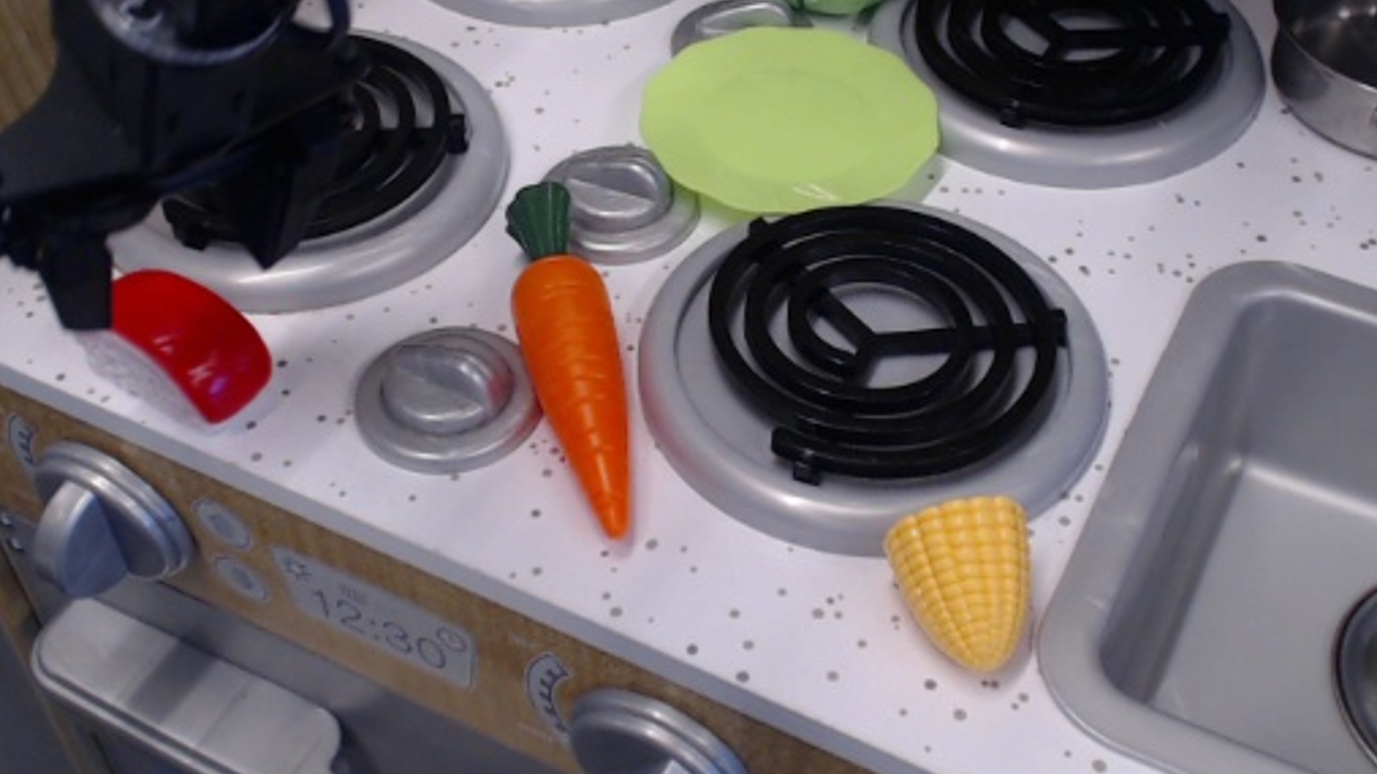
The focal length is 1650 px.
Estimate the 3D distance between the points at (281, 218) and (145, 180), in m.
0.04
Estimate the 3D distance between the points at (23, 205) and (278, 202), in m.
0.07
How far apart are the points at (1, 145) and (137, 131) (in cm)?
2.9
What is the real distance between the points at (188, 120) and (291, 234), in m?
0.07
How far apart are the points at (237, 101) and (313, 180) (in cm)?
4.8
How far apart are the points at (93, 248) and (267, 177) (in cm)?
5.9
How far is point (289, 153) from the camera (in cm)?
41.4
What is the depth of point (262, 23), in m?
0.35
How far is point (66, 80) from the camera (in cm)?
38.3
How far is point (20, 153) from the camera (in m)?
0.37
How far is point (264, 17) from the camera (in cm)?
35.4
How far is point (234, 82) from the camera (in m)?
0.37
